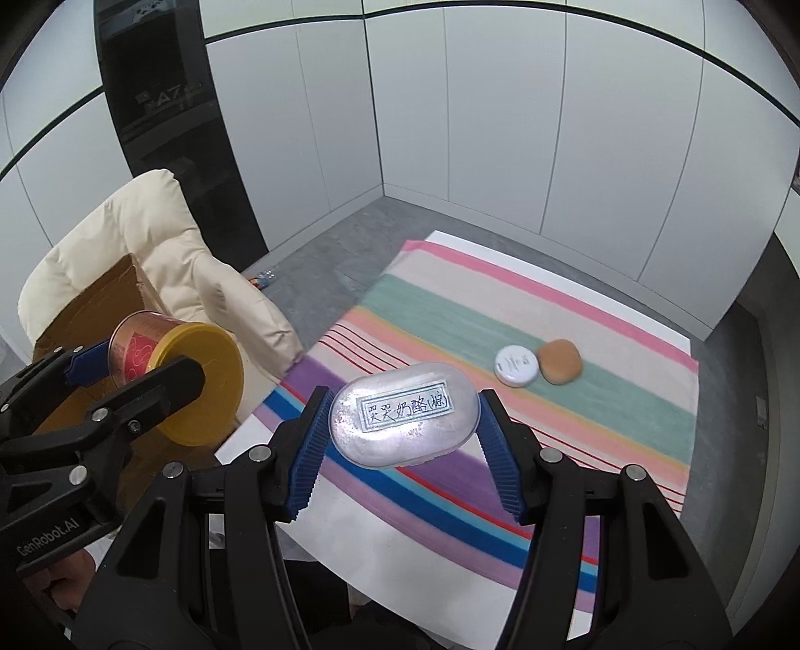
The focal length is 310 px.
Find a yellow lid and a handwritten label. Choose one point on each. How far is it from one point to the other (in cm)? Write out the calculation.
Yellow lid: pixel (206, 420), depth ≈ 11.4 cm
Handwritten label: pixel (423, 402), depth ≈ 11.0 cm
Offset across the image ≈ 9.8 cm
Depth offset = 11.4 − 11.0 = 0.4 cm
Distance = √(offset across the image² + depth offset²) = √(9.8² + 0.4²) = 9.8 cm
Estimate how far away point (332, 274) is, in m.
1.248
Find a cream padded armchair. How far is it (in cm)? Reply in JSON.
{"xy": [145, 220], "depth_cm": 45.2}
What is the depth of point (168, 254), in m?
0.496
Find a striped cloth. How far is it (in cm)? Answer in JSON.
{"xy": [448, 305], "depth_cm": 45.9}
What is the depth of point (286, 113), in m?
0.972
